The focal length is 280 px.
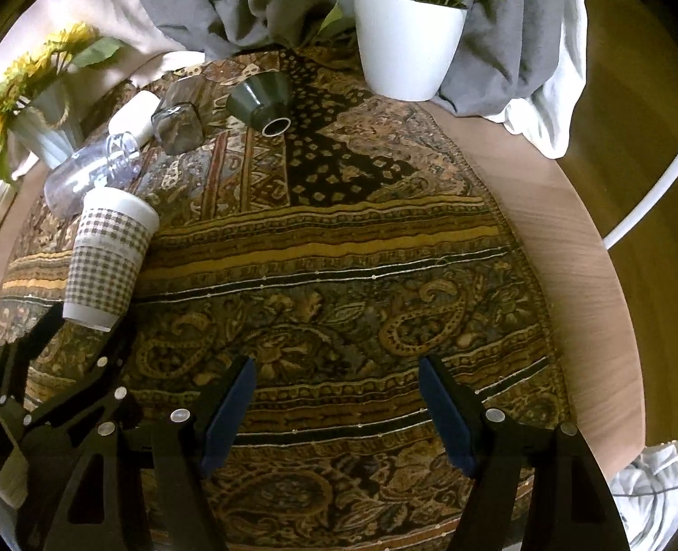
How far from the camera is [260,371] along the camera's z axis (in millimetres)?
157

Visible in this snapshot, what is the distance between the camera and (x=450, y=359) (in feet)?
0.532

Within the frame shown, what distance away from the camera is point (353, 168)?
240 millimetres

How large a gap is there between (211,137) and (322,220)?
0.189 metres

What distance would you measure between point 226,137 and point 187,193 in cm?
9.0

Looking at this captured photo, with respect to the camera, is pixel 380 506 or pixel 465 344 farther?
pixel 465 344

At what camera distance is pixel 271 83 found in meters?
0.229

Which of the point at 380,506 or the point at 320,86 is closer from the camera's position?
the point at 380,506

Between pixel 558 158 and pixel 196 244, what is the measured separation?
0.464 m

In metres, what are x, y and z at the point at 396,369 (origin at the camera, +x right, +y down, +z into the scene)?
(0.035, 0.057, 0.159)

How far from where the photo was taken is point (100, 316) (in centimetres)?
13.1

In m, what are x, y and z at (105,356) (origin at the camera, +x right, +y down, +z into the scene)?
(-0.125, 0.042, 0.105)

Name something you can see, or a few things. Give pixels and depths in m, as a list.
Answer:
- cup (108,258): 0.139 m

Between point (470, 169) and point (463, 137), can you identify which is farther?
point (463, 137)

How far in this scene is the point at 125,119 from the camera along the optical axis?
9.07 inches

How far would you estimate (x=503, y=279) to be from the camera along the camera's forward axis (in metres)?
0.190

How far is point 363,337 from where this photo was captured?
0.169 meters

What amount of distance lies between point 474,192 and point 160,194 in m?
0.305
